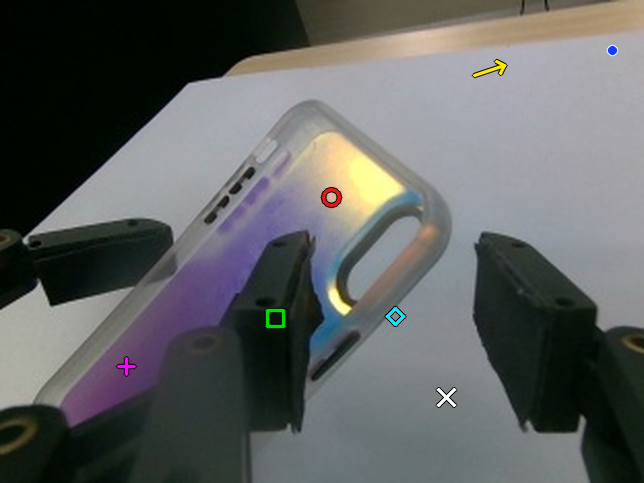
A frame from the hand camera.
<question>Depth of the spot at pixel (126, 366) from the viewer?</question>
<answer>around 6.2 in</answer>
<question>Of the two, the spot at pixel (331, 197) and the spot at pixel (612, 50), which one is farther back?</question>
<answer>the spot at pixel (612, 50)</answer>
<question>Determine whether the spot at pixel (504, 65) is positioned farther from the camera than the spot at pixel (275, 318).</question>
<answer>yes</answer>
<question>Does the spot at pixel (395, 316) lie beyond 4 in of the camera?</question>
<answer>yes</answer>
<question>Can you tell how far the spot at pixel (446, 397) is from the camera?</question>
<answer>around 7.3 in</answer>
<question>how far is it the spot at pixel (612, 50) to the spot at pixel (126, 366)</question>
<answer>around 13.9 in</answer>
